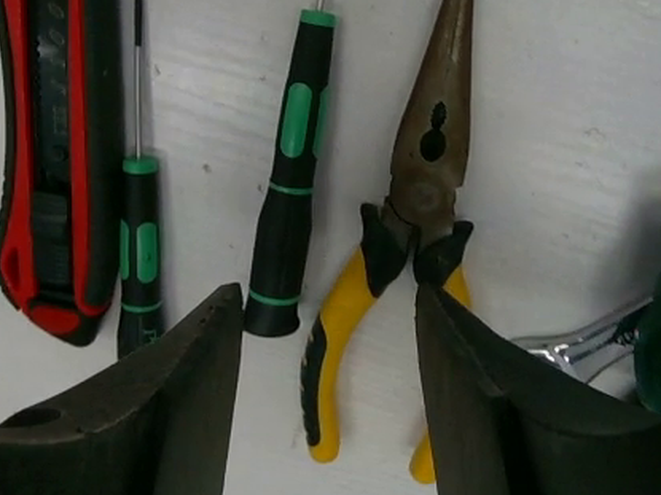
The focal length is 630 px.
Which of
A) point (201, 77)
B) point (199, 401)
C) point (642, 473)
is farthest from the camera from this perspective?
point (201, 77)

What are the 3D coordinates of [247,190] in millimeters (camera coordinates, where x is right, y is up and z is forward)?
(-26, 18, 196)

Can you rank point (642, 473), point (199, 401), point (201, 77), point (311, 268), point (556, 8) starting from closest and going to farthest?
1. point (642, 473)
2. point (199, 401)
3. point (556, 8)
4. point (201, 77)
5. point (311, 268)

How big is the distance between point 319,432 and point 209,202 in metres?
0.086

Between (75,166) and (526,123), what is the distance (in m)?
0.131

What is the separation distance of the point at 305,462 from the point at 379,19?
6.39 inches

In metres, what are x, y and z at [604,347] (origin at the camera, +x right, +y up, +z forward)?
(0.087, -0.032, 0.200)

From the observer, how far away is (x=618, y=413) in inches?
2.95

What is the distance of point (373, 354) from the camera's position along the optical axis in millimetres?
215

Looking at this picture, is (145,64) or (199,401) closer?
(199,401)

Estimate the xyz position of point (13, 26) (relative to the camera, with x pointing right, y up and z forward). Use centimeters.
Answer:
(-8.6, 6.0, 16.6)

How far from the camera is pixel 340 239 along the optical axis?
7.82 inches

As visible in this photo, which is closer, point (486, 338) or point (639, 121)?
point (486, 338)

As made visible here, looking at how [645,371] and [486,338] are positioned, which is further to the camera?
[645,371]

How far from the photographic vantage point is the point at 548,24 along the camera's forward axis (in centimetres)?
16.3

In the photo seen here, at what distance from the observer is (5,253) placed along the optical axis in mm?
199

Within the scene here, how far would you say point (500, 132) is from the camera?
17.7 cm

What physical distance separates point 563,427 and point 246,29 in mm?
143

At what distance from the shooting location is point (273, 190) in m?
0.181

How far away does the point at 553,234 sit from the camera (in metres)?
0.188

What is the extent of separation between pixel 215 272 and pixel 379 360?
6.3 centimetres

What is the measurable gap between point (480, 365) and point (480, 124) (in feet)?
0.327

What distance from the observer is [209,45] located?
0.178 metres
